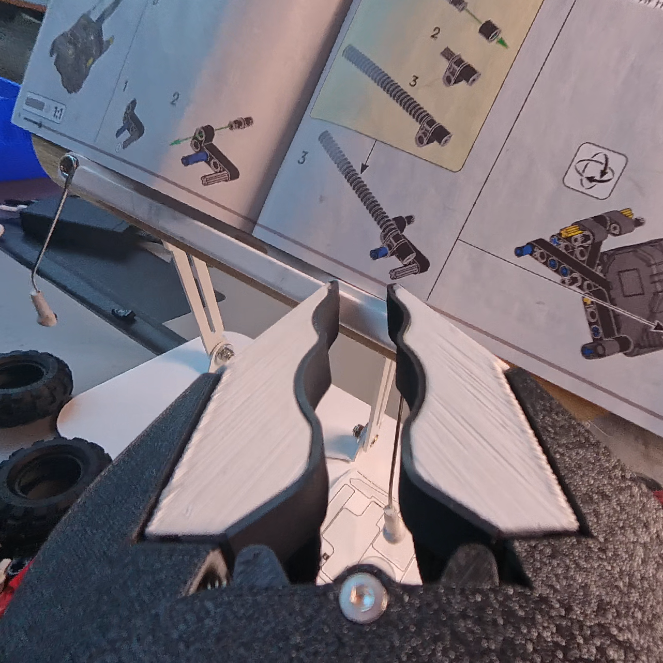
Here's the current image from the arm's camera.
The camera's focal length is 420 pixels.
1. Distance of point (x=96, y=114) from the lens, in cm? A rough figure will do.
Approximately 21 cm.
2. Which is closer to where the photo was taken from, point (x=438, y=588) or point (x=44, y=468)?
Point (x=438, y=588) is closer.
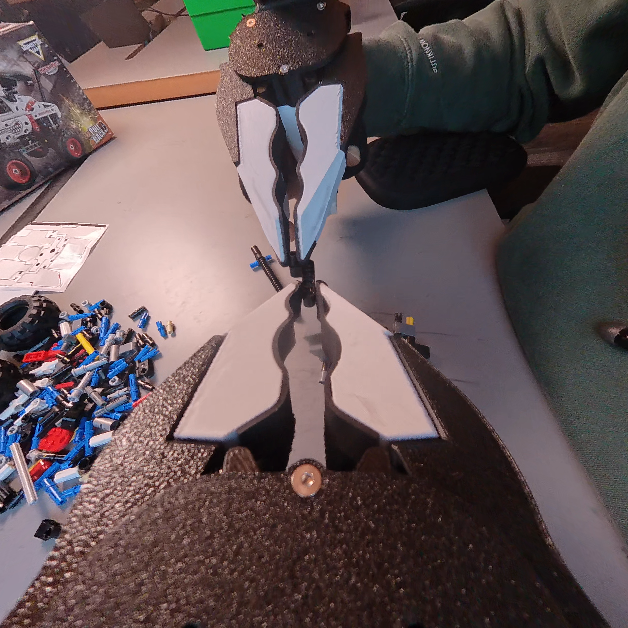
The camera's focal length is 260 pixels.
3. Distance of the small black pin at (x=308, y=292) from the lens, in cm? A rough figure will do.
Approximately 15 cm.
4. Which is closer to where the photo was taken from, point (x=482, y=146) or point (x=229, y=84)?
Point (x=229, y=84) is closer.
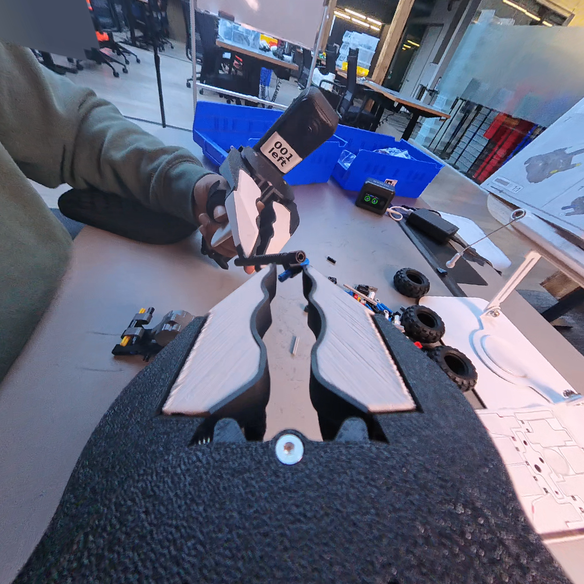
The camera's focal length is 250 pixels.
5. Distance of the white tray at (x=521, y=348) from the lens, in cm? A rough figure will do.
Approximately 37 cm.
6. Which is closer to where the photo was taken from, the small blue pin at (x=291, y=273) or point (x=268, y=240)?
The small blue pin at (x=291, y=273) is closer.
